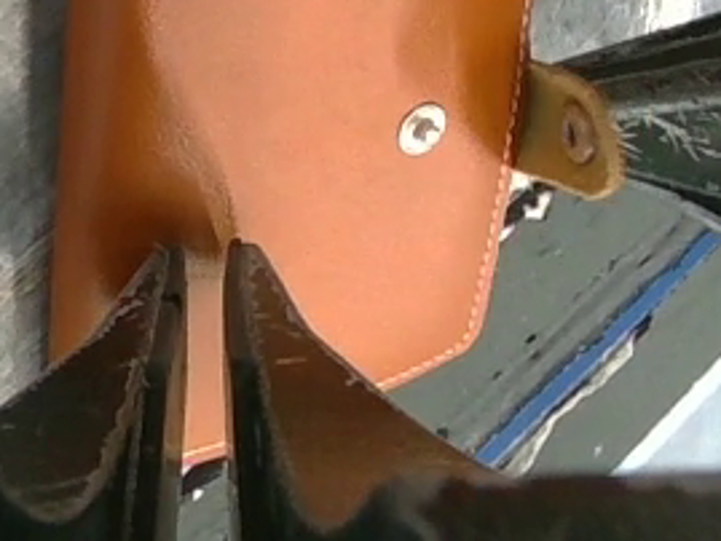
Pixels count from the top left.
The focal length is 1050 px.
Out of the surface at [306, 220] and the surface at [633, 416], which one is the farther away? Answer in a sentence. The surface at [633, 416] is further.
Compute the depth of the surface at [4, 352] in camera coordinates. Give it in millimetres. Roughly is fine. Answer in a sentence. I'd say 151 millimetres.
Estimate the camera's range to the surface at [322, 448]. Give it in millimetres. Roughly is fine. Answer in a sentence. It's roughly 83 millimetres from the lens.
